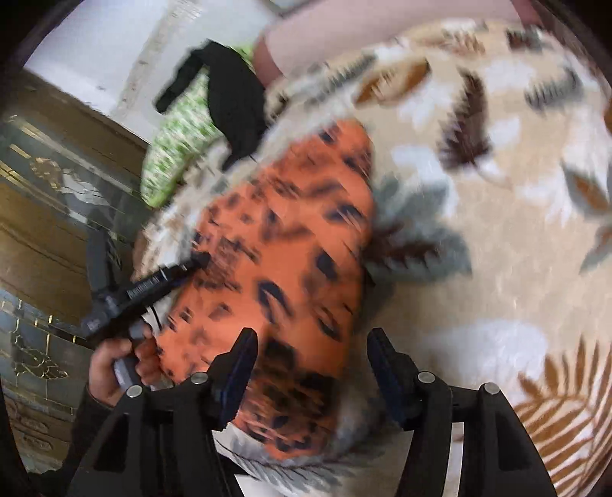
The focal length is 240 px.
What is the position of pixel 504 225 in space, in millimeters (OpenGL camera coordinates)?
(146, 33, -129)

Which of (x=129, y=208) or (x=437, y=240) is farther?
(x=129, y=208)

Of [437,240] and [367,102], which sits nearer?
[437,240]

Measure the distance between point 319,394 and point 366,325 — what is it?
0.205 feet

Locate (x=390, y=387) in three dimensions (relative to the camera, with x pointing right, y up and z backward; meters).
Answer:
(0.031, -0.045, -0.078)

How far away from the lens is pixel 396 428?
0.12 m

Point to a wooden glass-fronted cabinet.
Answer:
(46,213)

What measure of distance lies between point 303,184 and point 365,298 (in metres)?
0.11

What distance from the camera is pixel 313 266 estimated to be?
0.496 feet

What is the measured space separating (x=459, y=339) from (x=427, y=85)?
33.1 centimetres

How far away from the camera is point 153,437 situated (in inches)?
1.90

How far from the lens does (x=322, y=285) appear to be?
5.81 inches

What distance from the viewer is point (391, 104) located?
0.25 meters

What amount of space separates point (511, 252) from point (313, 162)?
184 millimetres

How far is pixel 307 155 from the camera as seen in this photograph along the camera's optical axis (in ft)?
0.71

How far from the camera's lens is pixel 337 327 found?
0.14 metres

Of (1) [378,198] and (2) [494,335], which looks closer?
(2) [494,335]

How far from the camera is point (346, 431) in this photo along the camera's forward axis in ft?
0.47
